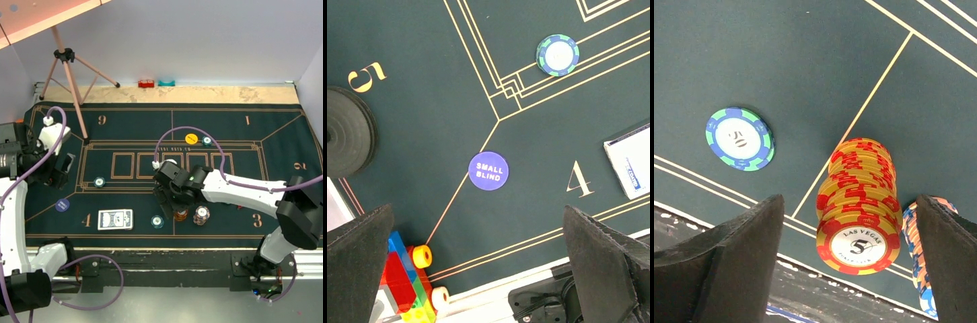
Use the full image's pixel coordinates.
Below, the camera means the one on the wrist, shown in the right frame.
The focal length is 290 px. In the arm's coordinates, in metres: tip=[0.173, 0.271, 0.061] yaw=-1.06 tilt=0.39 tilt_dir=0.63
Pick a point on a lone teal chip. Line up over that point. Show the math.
Lone teal chip: at (739, 139)
Going straight down, the gripper lands at: (848, 217)
Gap right in the picture ≈ -0.068 m
Gap up in the picture ≈ 0.026 m
Picture right, in the arm's axes = (cos(yaw), sin(yaw)) = (cos(-1.06), sin(-1.06)) = (0.489, -0.872)
Picture up, in the arm's axes = (-sin(yaw), cos(yaw)) = (0.872, 0.489)
Move = gap right × picture right + gap up × picture up = -0.068 × (0.489, -0.872) + 0.026 × (0.872, 0.489) = (-0.011, 0.072) m
New position = tip + move = (0.173, 0.271) + (-0.011, 0.072) = (0.162, 0.343) m
Length of the move = √((-0.011)² + 0.072²) = 0.073 m
Lined up before the move (within 0.02 m)? 0.073 ≥ 0.02, so no
